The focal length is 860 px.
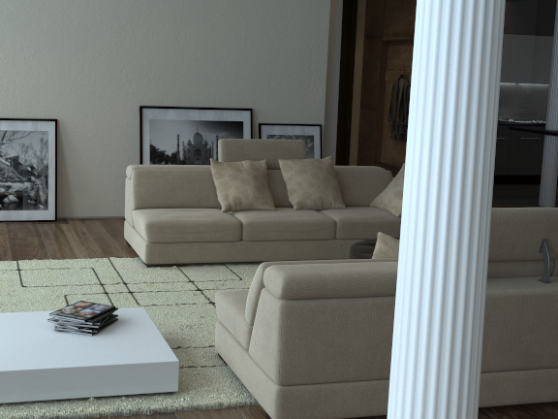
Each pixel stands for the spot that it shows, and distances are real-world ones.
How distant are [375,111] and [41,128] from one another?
5.35 meters

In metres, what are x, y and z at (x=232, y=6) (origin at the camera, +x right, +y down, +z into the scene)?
(-0.48, -2.06, 8.63)

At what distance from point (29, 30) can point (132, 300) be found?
3.59m

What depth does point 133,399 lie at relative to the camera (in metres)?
4.01

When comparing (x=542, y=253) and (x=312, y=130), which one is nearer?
(x=542, y=253)

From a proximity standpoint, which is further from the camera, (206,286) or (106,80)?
(106,80)

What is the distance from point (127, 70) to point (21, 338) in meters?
4.62

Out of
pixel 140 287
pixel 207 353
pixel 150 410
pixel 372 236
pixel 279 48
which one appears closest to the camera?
pixel 150 410

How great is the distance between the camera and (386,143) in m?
12.0

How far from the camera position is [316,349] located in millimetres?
3771

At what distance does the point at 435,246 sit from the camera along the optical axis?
1.67 m

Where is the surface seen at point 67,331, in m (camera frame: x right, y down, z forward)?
(-1.09, 0.62, 4.38)

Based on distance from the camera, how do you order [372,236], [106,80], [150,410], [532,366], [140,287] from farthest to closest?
[106,80], [372,236], [140,287], [532,366], [150,410]

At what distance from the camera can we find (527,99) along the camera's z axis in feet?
44.5

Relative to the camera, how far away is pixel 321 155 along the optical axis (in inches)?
360

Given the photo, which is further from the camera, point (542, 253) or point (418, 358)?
point (542, 253)

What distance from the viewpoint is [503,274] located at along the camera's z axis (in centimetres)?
436

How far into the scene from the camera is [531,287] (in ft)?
13.7

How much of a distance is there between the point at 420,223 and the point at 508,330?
2579mm

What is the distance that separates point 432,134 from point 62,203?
7163 millimetres

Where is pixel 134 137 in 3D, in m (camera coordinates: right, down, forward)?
(-1.45, -0.72, 8.52)

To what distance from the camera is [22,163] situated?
811 centimetres

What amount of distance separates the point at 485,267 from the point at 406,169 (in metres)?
0.24
